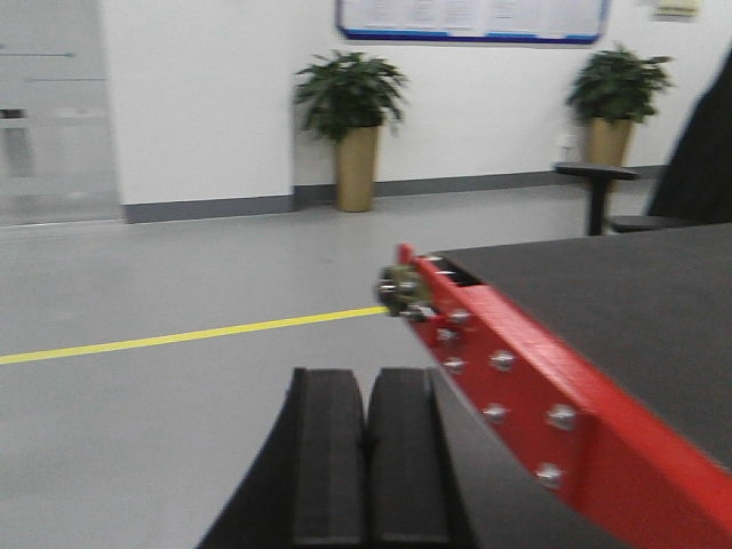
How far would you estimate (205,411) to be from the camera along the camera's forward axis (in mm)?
1596

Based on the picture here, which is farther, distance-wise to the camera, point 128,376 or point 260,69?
point 260,69

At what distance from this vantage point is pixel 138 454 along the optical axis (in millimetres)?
1428

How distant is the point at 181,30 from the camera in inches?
114.74

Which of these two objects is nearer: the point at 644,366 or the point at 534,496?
the point at 534,496

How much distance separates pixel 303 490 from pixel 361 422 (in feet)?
0.062

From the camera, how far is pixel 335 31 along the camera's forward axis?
3311mm

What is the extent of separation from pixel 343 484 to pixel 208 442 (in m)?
1.511

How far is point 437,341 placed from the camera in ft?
2.083

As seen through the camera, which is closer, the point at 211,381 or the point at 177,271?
the point at 211,381

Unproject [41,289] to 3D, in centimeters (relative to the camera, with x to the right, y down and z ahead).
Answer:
(-131.3, 13.2, 232.3)

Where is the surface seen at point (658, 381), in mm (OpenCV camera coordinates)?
(235, 100, 460)

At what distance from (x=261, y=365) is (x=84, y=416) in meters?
0.511

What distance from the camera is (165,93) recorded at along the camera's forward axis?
298.9 centimetres

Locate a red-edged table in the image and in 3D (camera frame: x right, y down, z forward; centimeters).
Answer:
(515, 378), at (12.6, 10.2, 48.2)

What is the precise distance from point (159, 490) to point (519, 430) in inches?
43.82

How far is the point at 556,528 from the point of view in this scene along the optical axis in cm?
8.1

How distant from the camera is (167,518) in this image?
124.1cm
